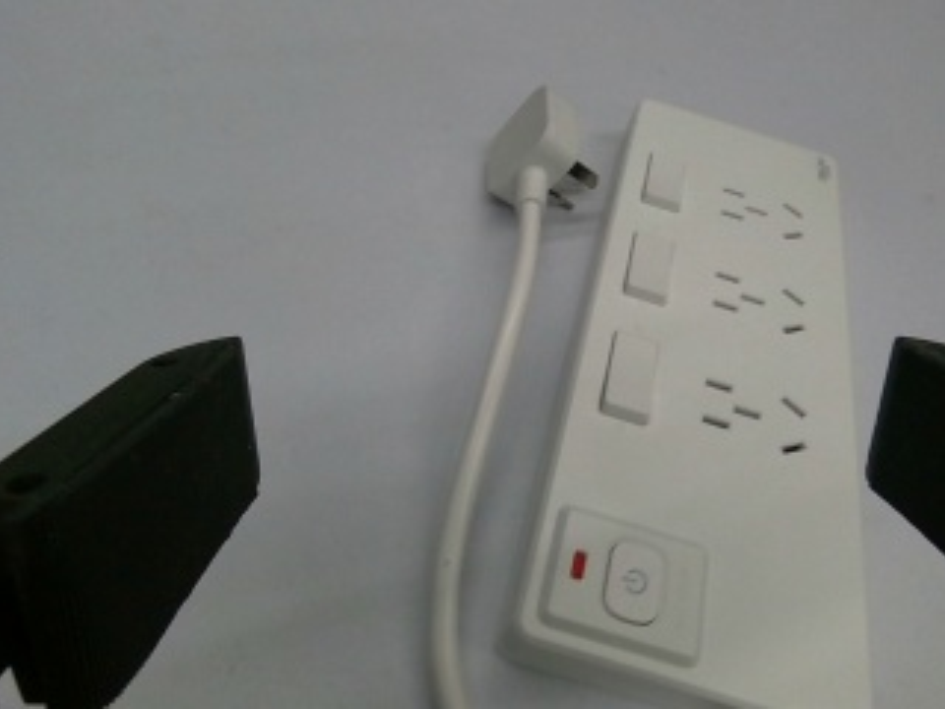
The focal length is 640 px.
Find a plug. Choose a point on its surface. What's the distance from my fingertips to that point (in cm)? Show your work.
Where the fingertips would meet: at (577, 366), depth ≈ 11.2 cm
Plug: at (530, 146), depth ≈ 22.8 cm
Forward = object depth - fingertip depth = 22.8 - 11.2 = 11.6 cm
Right of the fingertips ≈ -0.6 cm
Down from the fingertips ≈ -7.6 cm
Distance = √(forward² + right² + down²) = √(11.6² + (-0.6)² + (-7.6)²) = 13.9 cm
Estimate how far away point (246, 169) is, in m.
0.237
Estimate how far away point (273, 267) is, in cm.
21.6
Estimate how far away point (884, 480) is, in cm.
9.3
